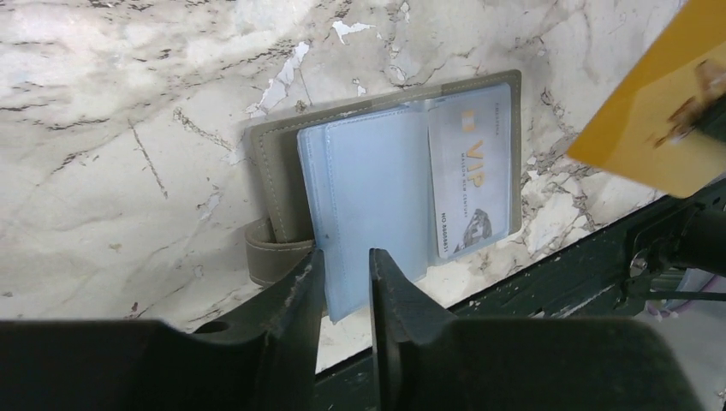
Query: For a person standing where the camera is and facing the same way, which hand, left or right, is nearer to the gold credit card near (641,140)?
Result: right
Query: In a left-right flipped copy of this image, is the gold credit card near (641,140) to the right or left of the gripper?
Result: left
